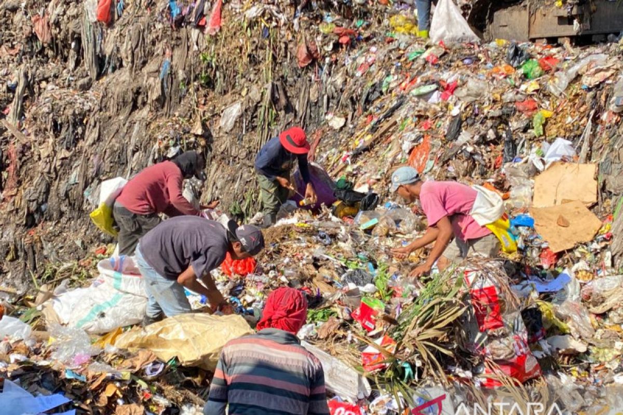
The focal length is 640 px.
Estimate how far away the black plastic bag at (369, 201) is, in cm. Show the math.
Endpoints: (360, 201), (379, 201)
True size ≈ 20.9 cm
Size in pixels = 379 − 360 = 19 px
Distance = focal length × true size ÷ size in pixels = 640 × 20.9 ÷ 19 = 704.0 cm
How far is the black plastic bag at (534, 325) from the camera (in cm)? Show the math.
Endpoints: (528, 307), (537, 341)
True size ≈ 26.8 cm
Size in pixels = √((537 − 528)² + (341 − 307)²) = 35 px
Distance = focal length × true size ÷ size in pixels = 640 × 26.8 ÷ 35 = 490.1 cm
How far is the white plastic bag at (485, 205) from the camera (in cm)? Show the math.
Endpoints: (481, 185), (481, 226)
True size ≈ 30.1 cm
Size in pixels = 226 − 185 = 41 px
Distance = focal length × true size ÷ size in pixels = 640 × 30.1 ÷ 41 = 469.9 cm
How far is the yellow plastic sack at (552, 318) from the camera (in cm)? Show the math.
Endpoints: (539, 299), (562, 332)
True size ≈ 31.7 cm
Size in pixels = √((562 − 539)² + (332 − 299)²) = 40 px
Distance = focal length × true size ÷ size in pixels = 640 × 31.7 ÷ 40 = 507.2 cm
